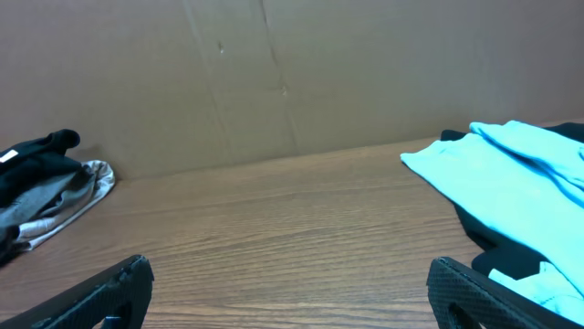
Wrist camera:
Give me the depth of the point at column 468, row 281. 0.075 m
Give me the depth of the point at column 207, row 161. 0.694 m
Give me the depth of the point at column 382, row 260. 0.336 m
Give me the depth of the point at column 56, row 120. 0.689 m
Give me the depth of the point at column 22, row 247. 0.521 m
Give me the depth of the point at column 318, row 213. 0.445 m
